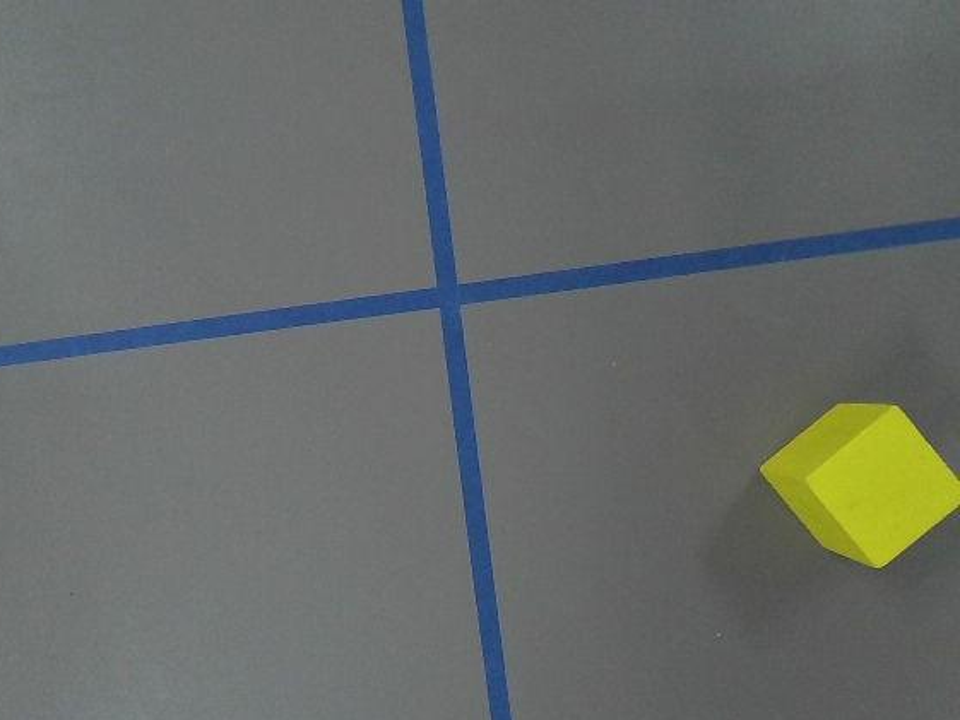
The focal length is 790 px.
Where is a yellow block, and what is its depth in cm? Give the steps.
Location: (859, 478)
Edges: (816, 423), (912, 540)
Size in the image = sqrt((912 - 816)^2 + (540 - 423)^2) = 151 px
Real size ≈ 6.5 cm
Depth = focal length * real size / size in the image = 790 * 6.5 / 151 = 34.0 cm
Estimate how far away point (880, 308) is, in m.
0.38
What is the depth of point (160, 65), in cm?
39.0
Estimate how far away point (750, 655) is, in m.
0.39
